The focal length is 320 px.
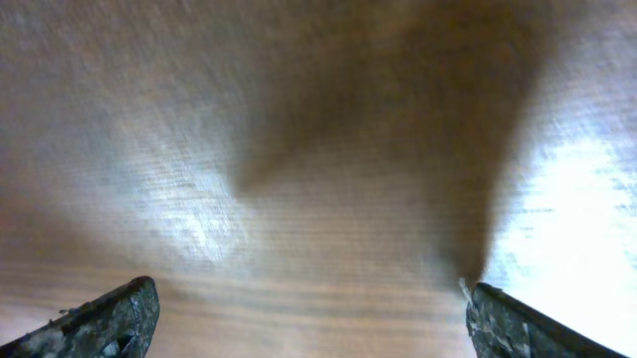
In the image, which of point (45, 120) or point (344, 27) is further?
point (45, 120)

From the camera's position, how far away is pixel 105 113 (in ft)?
0.318

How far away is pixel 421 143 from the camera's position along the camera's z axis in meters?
0.078

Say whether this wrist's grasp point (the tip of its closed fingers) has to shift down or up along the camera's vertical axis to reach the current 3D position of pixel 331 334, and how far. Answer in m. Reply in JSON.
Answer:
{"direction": "down", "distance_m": 0.027}

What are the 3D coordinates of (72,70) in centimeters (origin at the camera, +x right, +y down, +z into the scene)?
(-7.0, -3.1, 9.2)

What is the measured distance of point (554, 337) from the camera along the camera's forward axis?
62 mm

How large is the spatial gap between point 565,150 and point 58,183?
16.0cm

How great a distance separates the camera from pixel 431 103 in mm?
72

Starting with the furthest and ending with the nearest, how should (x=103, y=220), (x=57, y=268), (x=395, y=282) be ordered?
(x=57, y=268) → (x=103, y=220) → (x=395, y=282)

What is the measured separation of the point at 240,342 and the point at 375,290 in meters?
0.079

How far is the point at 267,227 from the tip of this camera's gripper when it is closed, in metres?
0.027

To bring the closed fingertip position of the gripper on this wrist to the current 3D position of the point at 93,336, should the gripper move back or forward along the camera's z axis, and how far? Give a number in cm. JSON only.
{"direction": "back", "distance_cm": 2.7}

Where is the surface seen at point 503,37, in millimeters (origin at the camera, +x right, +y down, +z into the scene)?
(36, -27, 62)

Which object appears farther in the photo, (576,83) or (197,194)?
(197,194)

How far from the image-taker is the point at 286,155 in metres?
0.089

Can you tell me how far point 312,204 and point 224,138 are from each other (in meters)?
0.031

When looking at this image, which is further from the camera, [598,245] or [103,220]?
[103,220]

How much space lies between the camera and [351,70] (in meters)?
0.073

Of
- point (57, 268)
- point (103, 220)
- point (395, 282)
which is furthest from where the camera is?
point (57, 268)

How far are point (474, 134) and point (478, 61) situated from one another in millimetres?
16

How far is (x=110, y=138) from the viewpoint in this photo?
0.102 m

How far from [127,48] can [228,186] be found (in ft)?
0.150

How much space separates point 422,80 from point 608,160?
4.4 cm

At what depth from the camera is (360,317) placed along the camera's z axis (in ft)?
0.387

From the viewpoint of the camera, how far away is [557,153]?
0.233 feet

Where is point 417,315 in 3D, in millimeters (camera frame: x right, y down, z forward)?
(35, 47, 110)

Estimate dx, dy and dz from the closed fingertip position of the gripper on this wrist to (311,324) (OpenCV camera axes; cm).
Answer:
(-0.2, 2.3, 3.3)
